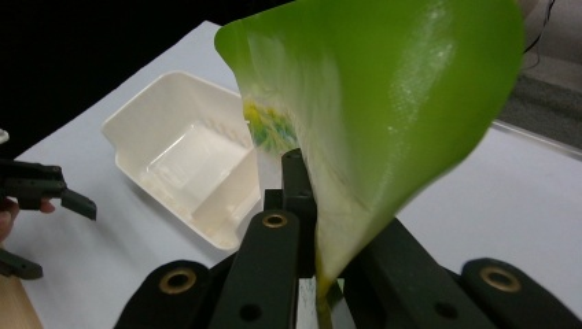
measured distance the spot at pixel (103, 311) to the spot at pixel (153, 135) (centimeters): 22.2
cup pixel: Not in view
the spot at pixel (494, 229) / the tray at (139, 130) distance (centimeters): 43.0
